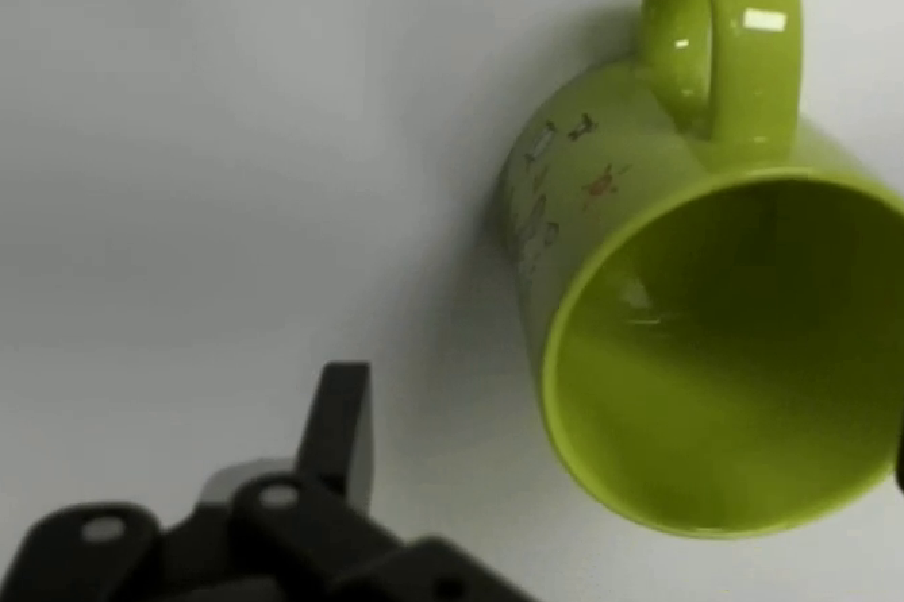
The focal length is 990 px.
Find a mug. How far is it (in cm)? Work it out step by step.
Position in the image: (747, 331)
Edges: (597, 68), (838, 508)
Size in pixels = sqrt((838 - 597)^2 + (508 - 68)^2) = 502 px
Real size: about 11.8 cm
Distance from the camera = focal length * real size / size in pixels = 990 * 11.8 / 502 = 23.3 cm
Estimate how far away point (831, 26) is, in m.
0.261
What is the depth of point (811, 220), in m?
0.236
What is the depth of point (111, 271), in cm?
28.2
